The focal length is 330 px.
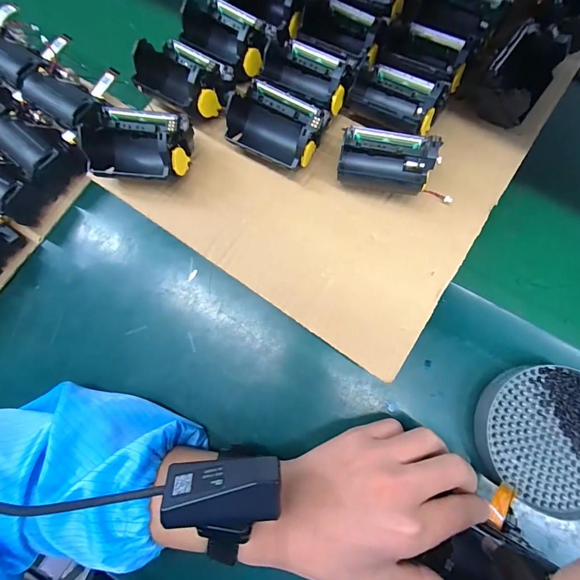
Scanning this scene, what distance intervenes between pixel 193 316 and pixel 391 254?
18.2cm

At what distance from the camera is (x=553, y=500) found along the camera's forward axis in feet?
0.851

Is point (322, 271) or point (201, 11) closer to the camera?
point (322, 271)

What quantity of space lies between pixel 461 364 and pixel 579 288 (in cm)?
14.7

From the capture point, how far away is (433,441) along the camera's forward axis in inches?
9.54

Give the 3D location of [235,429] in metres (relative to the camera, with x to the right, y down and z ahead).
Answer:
(-0.047, 0.121, 0.284)

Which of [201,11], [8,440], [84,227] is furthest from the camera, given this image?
[84,227]

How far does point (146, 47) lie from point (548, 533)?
1.655 feet

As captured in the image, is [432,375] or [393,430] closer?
[393,430]

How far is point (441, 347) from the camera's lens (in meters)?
0.291

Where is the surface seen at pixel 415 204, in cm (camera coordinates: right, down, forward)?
(10.4, -7.0, 27.0)

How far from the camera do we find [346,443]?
245 mm

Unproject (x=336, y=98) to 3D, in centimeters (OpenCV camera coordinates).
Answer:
(3.7, -15.2, 25.9)

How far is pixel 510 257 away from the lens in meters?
0.319

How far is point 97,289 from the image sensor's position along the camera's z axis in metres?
0.306

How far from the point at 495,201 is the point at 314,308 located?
0.592 feet

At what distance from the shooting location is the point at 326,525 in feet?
0.686

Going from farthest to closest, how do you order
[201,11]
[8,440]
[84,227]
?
1. [84,227]
2. [201,11]
3. [8,440]

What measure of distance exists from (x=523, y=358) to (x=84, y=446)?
0.354 metres

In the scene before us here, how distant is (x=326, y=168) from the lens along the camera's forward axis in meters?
0.278

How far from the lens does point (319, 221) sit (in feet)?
0.863

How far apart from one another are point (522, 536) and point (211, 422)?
268 millimetres

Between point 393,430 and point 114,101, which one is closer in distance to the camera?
point 393,430
